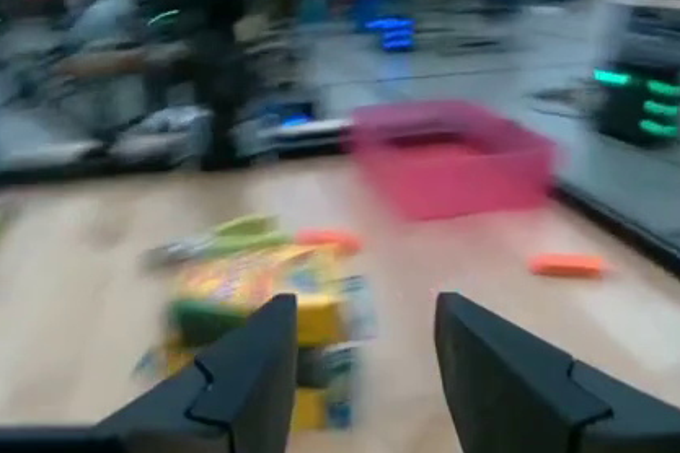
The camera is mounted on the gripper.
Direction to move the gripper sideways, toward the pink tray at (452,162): right.
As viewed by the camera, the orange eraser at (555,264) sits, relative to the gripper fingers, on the right.
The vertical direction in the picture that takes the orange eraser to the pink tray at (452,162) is up.
